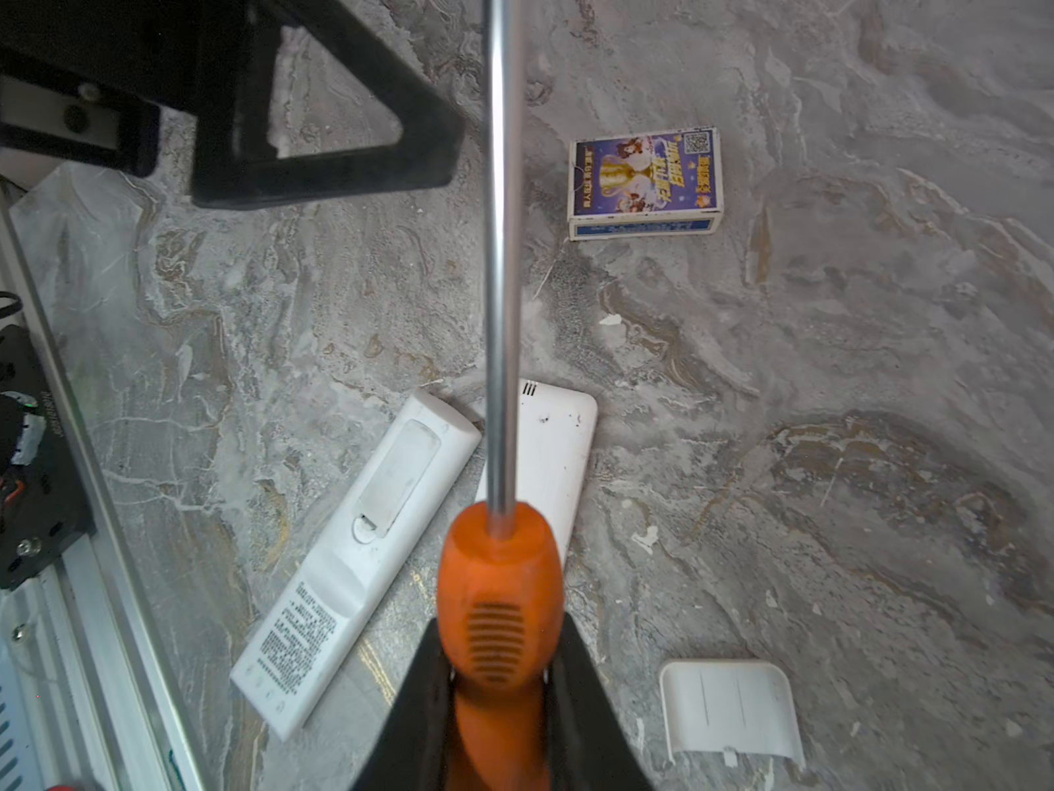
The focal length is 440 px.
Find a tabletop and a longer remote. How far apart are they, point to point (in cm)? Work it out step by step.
Tabletop: at (915, 410), depth ≈ 22.2 cm
Longer remote: at (354, 541), depth ≈ 24.2 cm
Gap across the image ≈ 29.7 cm
Depth gap = 24.2 - 22.2 = 2.0 cm
Distance = √(gap across the image² + depth gap²) = √(29.7² + 2.0²) = 29.8 cm
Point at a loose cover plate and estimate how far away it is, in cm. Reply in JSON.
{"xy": [731, 706], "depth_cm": 20.3}
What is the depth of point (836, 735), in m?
0.19
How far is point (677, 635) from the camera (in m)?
0.22
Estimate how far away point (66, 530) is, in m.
0.30
